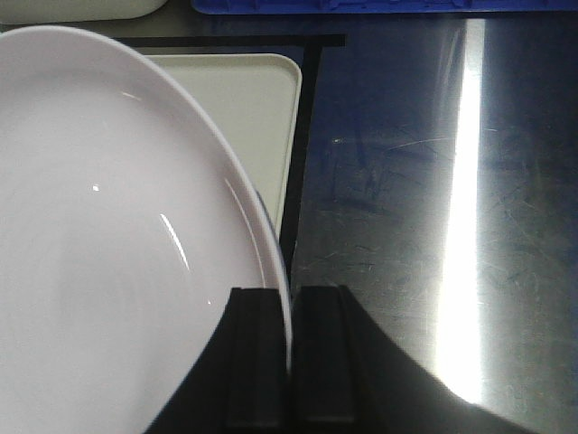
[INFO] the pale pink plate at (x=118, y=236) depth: 164 millimeters.
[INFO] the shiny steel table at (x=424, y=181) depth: 328 millimeters.
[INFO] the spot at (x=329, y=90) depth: 389 millimeters.
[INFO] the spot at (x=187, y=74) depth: 420 millimeters.
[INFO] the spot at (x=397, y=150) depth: 345 millimeters.
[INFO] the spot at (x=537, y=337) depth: 264 millimeters.
